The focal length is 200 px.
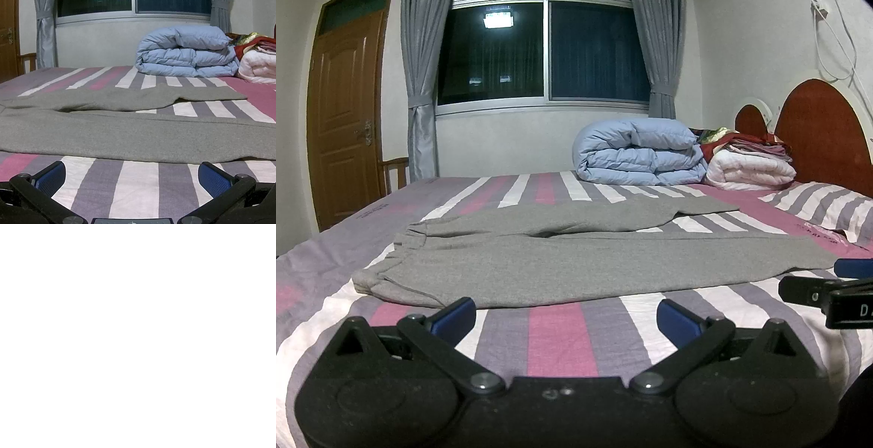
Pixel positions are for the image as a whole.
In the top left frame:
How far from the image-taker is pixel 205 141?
1.216 ft

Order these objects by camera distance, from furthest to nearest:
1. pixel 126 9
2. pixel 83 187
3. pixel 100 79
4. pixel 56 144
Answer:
pixel 126 9 > pixel 100 79 > pixel 56 144 > pixel 83 187

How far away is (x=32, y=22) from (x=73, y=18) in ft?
1.453

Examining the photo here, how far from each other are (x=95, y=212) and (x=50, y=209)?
6.75 inches

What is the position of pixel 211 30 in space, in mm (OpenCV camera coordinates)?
(386, -425, 948)

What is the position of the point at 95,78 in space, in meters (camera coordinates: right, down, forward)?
(-0.213, -0.168, 0.989)

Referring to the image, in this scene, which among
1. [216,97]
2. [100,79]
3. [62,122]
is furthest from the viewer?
[100,79]

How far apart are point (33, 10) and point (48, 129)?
1.912m

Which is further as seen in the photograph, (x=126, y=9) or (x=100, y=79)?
(x=126, y=9)

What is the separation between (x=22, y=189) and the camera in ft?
0.232

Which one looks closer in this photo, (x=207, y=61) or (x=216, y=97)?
(x=216, y=97)

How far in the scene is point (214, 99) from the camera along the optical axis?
0.621 meters

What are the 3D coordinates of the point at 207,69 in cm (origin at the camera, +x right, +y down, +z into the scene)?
(36.5, -22.1, 99.6)

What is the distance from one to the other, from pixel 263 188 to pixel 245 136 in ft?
1.141

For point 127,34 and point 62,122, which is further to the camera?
point 127,34

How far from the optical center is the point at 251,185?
75 mm

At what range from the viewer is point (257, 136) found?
377mm

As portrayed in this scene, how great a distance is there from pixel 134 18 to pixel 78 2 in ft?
2.046

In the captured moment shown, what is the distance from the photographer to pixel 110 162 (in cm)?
31.4

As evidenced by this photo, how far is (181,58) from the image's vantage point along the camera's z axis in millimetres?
997

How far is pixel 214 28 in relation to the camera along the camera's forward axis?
962mm

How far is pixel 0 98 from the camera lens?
0.722 meters

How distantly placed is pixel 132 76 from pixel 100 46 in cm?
104.5
